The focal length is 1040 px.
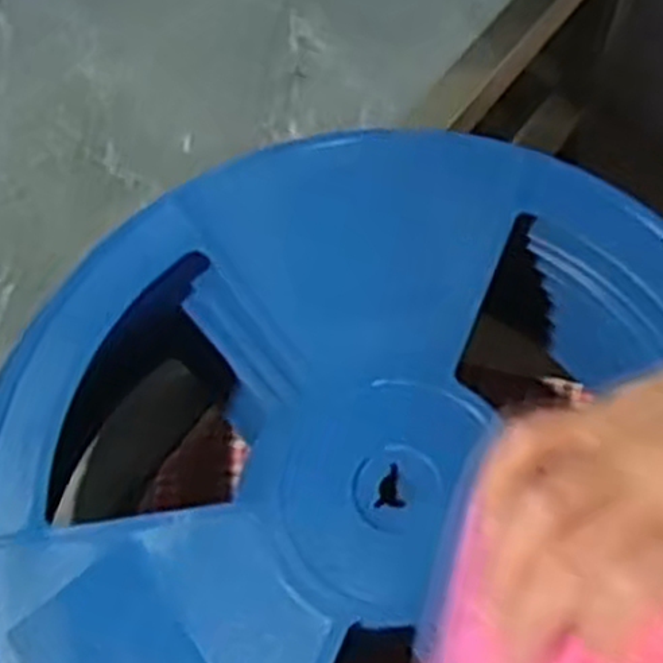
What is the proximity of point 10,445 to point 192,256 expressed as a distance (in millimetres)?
107

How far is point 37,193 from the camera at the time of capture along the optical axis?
61.7 cm

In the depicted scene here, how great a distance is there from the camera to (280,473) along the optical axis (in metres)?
0.40

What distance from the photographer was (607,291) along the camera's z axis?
45.0 centimetres

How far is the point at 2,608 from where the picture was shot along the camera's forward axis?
1.290 ft

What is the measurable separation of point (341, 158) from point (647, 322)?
0.15 metres

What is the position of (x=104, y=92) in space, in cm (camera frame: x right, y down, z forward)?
(-14.0, -14.8, 64.1)

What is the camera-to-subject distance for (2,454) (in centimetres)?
41.8

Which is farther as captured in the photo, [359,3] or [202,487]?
[359,3]

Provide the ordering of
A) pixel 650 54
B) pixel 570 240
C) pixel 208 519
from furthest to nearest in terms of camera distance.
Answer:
pixel 650 54
pixel 570 240
pixel 208 519

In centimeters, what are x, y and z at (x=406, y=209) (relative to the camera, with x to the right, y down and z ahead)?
(3.2, -5.3, 44.4)

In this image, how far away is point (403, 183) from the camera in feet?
1.47

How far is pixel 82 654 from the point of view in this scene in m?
0.39

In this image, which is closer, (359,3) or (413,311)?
(413,311)

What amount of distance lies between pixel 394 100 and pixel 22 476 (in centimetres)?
34.2

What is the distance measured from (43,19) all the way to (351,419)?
40.1 cm

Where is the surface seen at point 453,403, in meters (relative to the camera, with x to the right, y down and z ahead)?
(0.048, 0.028, 0.407)

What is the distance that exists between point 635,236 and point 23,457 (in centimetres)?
26.8

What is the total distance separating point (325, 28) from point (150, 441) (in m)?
0.28

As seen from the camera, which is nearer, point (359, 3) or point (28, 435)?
point (28, 435)

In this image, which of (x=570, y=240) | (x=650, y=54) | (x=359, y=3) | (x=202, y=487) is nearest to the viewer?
(x=570, y=240)

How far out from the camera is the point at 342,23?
0.66 meters

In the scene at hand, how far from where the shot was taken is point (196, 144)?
2.019 feet
